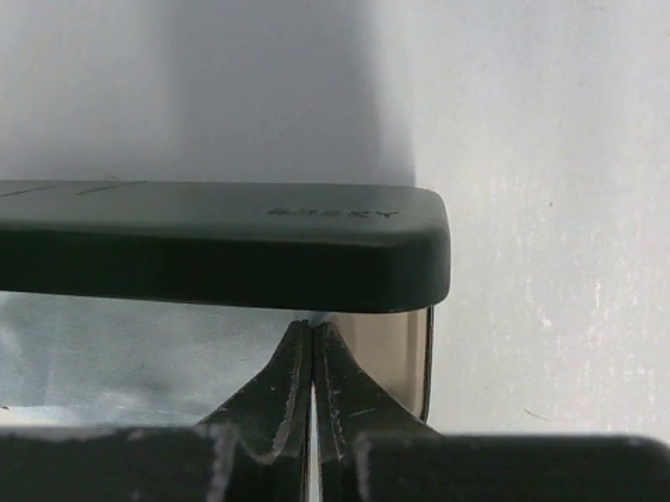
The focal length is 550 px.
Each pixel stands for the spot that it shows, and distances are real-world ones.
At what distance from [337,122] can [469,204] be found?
4.8cm

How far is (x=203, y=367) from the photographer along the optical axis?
0.588ft

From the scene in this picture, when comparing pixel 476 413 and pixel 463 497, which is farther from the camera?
pixel 476 413

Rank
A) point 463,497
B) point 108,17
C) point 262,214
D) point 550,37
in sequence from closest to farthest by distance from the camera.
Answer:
point 463,497 < point 262,214 < point 550,37 < point 108,17

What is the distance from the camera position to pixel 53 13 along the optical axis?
18.2cm

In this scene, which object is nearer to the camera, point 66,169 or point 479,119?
point 479,119

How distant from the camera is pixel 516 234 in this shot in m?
0.169

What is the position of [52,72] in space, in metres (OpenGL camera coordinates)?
(-0.097, 0.061, -0.185)

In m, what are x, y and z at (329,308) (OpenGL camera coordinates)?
(-0.001, -0.010, -0.097)

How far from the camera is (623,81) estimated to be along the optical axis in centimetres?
15.8

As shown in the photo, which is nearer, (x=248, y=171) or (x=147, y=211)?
(x=147, y=211)

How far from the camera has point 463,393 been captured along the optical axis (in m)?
0.179

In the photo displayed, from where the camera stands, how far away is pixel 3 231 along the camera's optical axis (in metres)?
0.103

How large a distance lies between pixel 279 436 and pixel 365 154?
11.4 cm

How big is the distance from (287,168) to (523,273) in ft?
0.266

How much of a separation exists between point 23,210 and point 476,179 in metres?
0.123

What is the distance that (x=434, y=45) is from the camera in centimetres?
16.4

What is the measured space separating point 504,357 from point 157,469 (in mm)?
158

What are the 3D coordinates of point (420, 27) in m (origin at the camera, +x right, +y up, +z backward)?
(0.025, 0.066, -0.164)

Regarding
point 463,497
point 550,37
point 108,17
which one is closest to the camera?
point 463,497

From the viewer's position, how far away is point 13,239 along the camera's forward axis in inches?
4.03

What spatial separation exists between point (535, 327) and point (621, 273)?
3.0cm

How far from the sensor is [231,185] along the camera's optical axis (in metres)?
0.174
